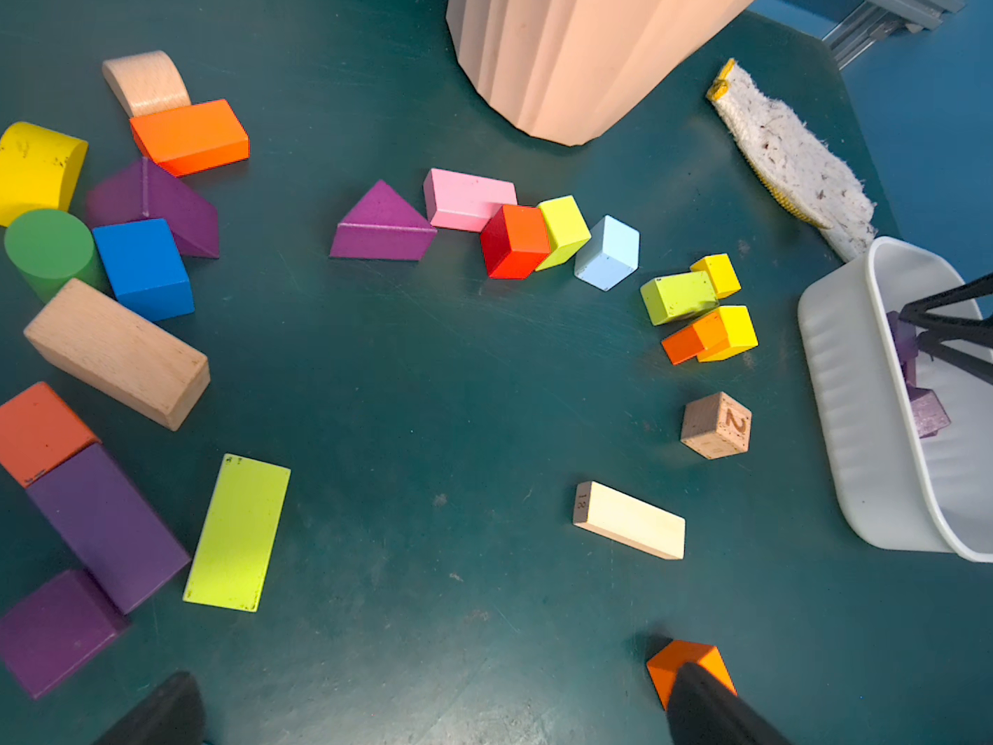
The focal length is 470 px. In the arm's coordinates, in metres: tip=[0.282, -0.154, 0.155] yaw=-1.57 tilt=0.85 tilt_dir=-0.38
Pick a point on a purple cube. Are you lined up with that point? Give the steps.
Purple cube: at (66, 622)
Where the gripper would land if lowered straight down: (315, 617)
Offset right in the picture ≈ -0.091 m
Offset up in the picture ≈ 0.004 m
Picture right, in the arm's axes = (cos(yaw), sin(yaw)) = (cos(-1.57), sin(-1.57)) = (0.001, -1.000)
Picture up, in the arm's axes = (-sin(yaw), cos(yaw)) = (1.000, 0.001)
Move = offset right × picture right + offset up × picture up = -0.091 × (0.001, -1.000) + 0.004 × (1.000, 0.001) = (0.004, 0.091) m
New position = tip + move = (0.282, -0.154) + (0.004, 0.091) = (0.286, -0.063) m
Distance to move = √(0.004² + 0.091²) = 0.091 m
Lined up (within 0.02 m)? 0.091 ≥ 0.02, so no
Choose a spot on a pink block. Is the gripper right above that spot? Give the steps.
Pink block: at (463, 198)
Where the gripper would land if lowered straight down: (315, 617)
Offset right in the picture ≈ 0.071 m
Offset up in the picture ≈ 0.225 m
Picture right, in the arm's axes = (cos(yaw), sin(yaw)) = (cos(-1.57), sin(-1.57)) = (0.001, -1.000)
Picture up, in the arm's axes = (-sin(yaw), cos(yaw)) = (1.000, 0.001)
Move = offset right × picture right + offset up × picture up = 0.071 × (0.001, -1.000) + 0.225 × (1.000, 0.001) = (0.225, -0.071) m
New position = tip + move = (0.282, -0.154) + (0.225, -0.071) = (0.507, -0.225) m
Distance to move = √(0.225² + (-0.071)²) = 0.236 m
Lined up (within 0.02 m)? 0.236 ≥ 0.02, so no
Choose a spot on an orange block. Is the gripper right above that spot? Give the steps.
Orange block: at (192, 137)
Where the gripper would land if lowered straight down: (315, 617)
Offset right in the picture ≈ -0.080 m
Offset up in the picture ≈ 0.216 m
Picture right, in the arm's axes = (cos(yaw), sin(yaw)) = (cos(-1.57), sin(-1.57)) = (0.001, -1.000)
Picture up, in the arm's axes = (-sin(yaw), cos(yaw)) = (1.000, 0.001)
Move = offset right × picture right + offset up × picture up = -0.080 × (0.001, -1.000) + 0.216 × (1.000, 0.001) = (0.216, 0.080) m
New position = tip + move = (0.282, -0.154) + (0.216, 0.080) = (0.498, -0.074) m
Distance to move = √(0.216² + 0.080²) = 0.230 m
Lined up (within 0.02 m)? 0.230 ≥ 0.02, so no
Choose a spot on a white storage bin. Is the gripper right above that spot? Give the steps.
White storage bin: at (901, 511)
Where the gripper would land if lowered straight down: (315, 617)
Offset right in the picture ≈ 0.404 m
Offset up in the picture ≈ 0.057 m
Picture right, in the arm's axes = (cos(yaw), sin(yaw)) = (cos(-1.57), sin(-1.57)) = (0.001, -1.000)
Picture up, in the arm's axes = (-sin(yaw), cos(yaw)) = (1.000, 0.001)
Move = offset right × picture right + offset up × picture up = 0.404 × (0.001, -1.000) + 0.057 × (1.000, 0.001) = (0.057, -0.404) m
New position = tip + move = (0.282, -0.154) + (0.057, -0.404) = (0.339, -0.558) m
Distance to move = √(0.057² + (-0.404)²) = 0.408 m
Lined up (within 0.02 m)? 0.408 ≥ 0.02, so no
